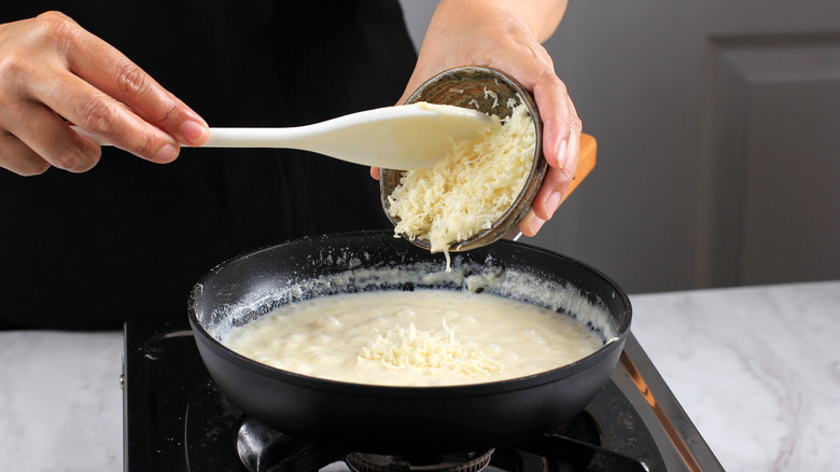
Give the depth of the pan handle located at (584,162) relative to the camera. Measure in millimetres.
Around 898mm.
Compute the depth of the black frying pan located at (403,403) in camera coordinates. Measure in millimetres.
Estimated at 652mm.
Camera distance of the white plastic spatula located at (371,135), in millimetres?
Depth: 798mm.
